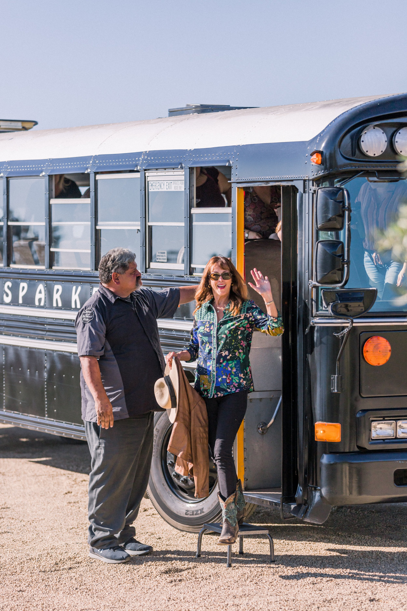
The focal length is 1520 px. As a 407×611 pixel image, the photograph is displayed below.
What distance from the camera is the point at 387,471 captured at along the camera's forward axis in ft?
27.7

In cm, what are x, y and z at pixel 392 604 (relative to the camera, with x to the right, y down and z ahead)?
(97, 154, 782)

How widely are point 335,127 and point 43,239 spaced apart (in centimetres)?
485

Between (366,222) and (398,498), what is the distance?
156cm

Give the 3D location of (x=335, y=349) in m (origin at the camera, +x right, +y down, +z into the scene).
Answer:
(0.74, 0.25, 8.51)

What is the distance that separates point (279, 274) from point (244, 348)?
3.84 ft

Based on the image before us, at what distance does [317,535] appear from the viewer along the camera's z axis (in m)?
10.1

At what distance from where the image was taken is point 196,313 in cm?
939

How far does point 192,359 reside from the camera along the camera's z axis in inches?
368

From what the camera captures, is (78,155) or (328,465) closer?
(328,465)

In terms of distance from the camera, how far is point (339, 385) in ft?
27.5

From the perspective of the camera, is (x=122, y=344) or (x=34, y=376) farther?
(x=34, y=376)

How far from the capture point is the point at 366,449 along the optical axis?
856 centimetres

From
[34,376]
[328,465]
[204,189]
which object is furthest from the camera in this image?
[34,376]

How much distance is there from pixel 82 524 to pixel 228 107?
382 cm

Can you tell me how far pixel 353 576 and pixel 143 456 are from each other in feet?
5.70

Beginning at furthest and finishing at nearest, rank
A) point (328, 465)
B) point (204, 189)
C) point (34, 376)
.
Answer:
point (34, 376), point (204, 189), point (328, 465)

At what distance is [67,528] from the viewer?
10537mm

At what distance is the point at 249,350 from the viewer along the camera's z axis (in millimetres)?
9325

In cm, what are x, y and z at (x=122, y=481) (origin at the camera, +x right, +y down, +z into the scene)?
(-49, 108, 925)

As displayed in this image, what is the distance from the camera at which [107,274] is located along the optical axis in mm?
9213

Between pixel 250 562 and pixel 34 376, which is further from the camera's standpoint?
pixel 34 376

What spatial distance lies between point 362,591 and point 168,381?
5.68 feet
